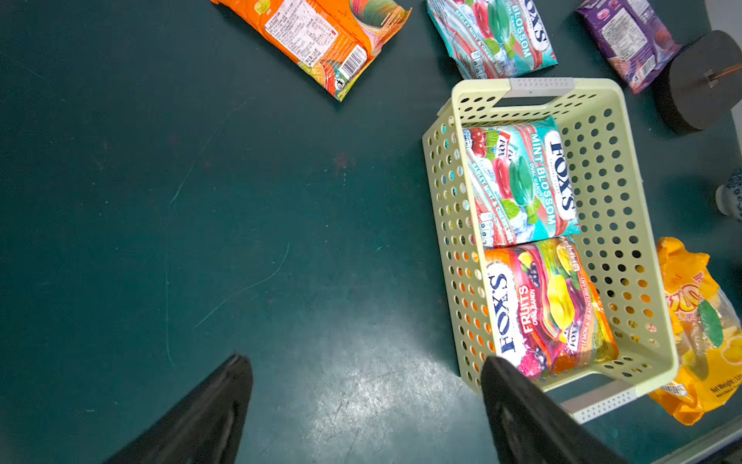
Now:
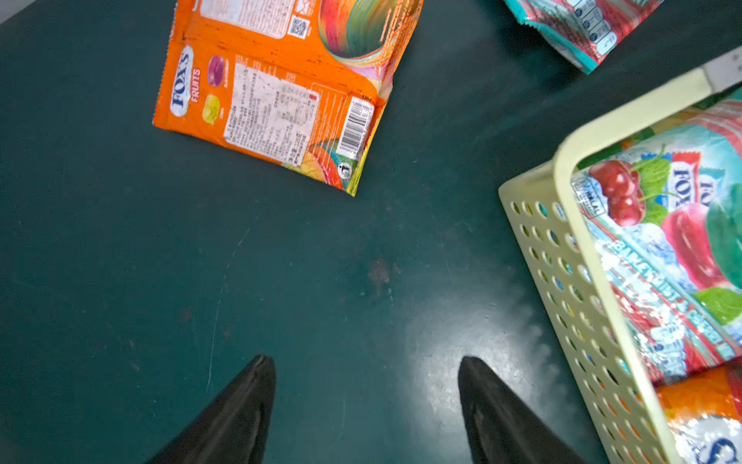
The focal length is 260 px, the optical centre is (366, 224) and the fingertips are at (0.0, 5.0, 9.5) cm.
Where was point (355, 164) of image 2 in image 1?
[347, 82]
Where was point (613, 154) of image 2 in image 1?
[478, 126]
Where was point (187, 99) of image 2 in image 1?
out of view
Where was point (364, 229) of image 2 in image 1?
[337, 129]
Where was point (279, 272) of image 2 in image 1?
[269, 134]
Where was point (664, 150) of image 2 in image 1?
[497, 129]
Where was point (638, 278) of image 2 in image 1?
[479, 184]
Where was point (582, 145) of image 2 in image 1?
[464, 87]
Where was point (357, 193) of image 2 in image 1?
[342, 101]
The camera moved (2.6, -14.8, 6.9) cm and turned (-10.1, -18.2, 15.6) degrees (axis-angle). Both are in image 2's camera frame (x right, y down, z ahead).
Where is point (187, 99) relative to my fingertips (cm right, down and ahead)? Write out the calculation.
Match in image 1: out of view, so can't triangulate
Depth ≈ 18.1 cm
Right of the camera ≈ -12.5 cm
Down from the camera ≈ -8.2 cm
From the fingertips = (right, down, depth) - fingertips = (-12.5, -8.2, 18.1) - (0.0, 5.0, 9.5) = (-12.5, -13.2, 8.6) cm
Would closing now pinch that exact spot? no
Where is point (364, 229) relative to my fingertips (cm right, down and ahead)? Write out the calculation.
Match in image 1: (337, 129)
Lens distortion: small
Without the rotation = (337, 129) rotated by (10.1, 18.2, -15.6) degrees = (387, 74)
Parallax in y = 74 - 229 = -155 px
Pixels from centre = 74 - 224 = -150 px
Depth = (focal length × move down - pixels from centre × move ahead) / parallax = (260 × (-14.8) - (-150) × 6.9) / (-155) = (-3848 - (-1035)) / (-155) = -2813 / (-155) = 18.1 cm
Right of the camera = (x - centre x) × depth / focal length = (364 - 366) × 18.1 / 260 = -0.1 cm
Down from the camera = (y - centre y) × depth / focal length = (229 - 224) × 18.1 / 260 = 0.3 cm
From the fingertips = (right, down, depth) - fingertips = (-0.1, 0.3, 18.1) - (0.0, 5.0, 9.5) = (-0.1, -4.7, 8.6) cm
Would closing now pinch that exact spot? no
